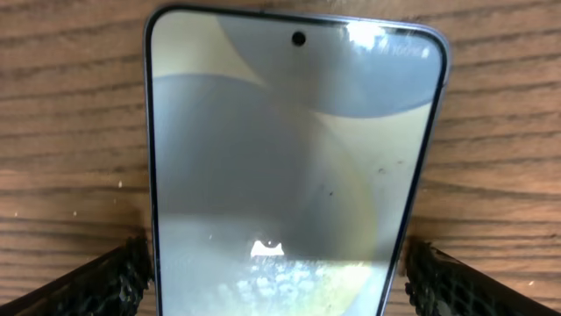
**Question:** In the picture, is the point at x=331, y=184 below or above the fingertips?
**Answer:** Above

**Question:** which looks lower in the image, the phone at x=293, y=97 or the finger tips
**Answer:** The finger tips

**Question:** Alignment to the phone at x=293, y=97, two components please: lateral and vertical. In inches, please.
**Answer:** Right by 0.2 inches, up by 2.1 inches

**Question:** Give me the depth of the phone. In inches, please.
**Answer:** 3.1 inches

